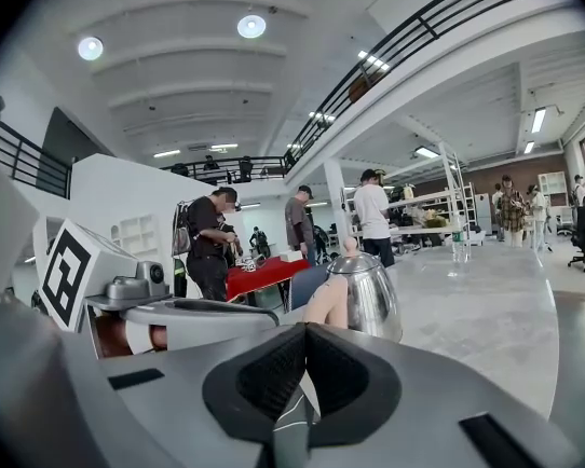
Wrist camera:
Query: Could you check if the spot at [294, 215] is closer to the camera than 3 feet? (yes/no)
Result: no
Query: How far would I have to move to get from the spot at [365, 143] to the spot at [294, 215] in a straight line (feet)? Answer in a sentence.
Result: My estimate is 8 feet.
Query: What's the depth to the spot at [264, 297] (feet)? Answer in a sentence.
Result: That's 9 feet.
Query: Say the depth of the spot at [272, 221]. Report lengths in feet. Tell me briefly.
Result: Approximately 18 feet.
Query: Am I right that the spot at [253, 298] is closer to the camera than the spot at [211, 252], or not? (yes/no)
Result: no
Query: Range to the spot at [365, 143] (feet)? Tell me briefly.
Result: Depth: 10 feet.
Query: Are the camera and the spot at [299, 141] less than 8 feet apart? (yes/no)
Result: no
